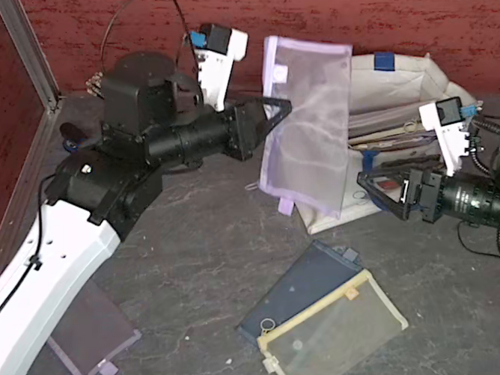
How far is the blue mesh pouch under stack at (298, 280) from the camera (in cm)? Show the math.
Edges: (242, 314), (353, 247)
Physical size ~ 22.7 cm
Apparent size = sqrt((353 - 242)**2 + (314 - 247)**2) = 130 px
Focal length ~ 540 px
Depth = focal length * physical size / apparent size = 540 * 22.7 / 130 = 94.3 cm
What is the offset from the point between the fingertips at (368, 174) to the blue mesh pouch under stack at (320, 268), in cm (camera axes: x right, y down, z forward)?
-4.6, 17.9, 25.3
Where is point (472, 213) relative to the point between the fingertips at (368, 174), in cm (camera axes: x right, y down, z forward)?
10.8, 4.1, -8.1
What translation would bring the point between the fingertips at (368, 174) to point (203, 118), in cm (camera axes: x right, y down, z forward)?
-19.8, -6.7, -11.6
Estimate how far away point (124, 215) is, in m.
0.496
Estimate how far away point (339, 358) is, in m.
0.866
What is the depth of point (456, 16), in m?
1.101
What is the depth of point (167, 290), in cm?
94.7
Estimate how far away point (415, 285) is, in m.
0.948
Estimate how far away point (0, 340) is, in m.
0.418
